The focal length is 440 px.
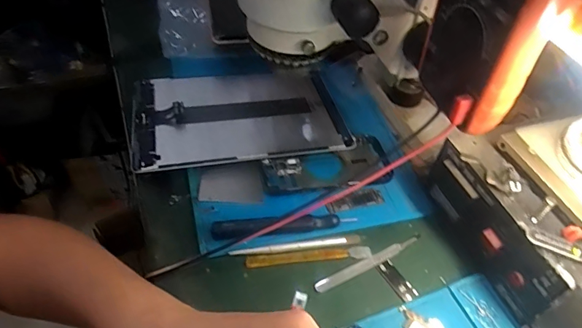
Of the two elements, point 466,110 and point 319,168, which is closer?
point 466,110

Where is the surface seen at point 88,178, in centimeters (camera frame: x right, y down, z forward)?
(-57.3, 4.1, 123.7)

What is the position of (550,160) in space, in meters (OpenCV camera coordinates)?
(0.229, -0.003, 0.386)

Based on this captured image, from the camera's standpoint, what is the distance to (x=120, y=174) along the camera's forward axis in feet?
3.999

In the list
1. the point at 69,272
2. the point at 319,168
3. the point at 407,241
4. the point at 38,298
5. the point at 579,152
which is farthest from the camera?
the point at 319,168

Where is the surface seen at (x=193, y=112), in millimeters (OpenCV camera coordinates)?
(-116, -61, 518)

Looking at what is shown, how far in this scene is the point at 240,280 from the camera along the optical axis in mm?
400

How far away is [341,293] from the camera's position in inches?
15.57

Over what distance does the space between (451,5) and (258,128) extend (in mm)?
269

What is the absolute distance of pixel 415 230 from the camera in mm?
448

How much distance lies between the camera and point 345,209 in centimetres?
45.3

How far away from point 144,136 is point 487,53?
14.76 inches

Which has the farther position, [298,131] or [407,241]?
[298,131]

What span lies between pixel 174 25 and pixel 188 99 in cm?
11.7

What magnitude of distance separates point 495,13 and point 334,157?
241mm

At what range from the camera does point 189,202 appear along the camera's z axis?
44.8cm

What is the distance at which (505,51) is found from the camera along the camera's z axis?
288 mm

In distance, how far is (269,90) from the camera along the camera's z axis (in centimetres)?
59.1

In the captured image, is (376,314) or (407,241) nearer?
(376,314)

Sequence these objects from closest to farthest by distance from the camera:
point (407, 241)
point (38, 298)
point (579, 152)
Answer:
1. point (38, 298)
2. point (579, 152)
3. point (407, 241)

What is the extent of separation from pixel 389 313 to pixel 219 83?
14.25 inches

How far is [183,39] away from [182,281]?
340 millimetres

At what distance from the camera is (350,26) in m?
0.360
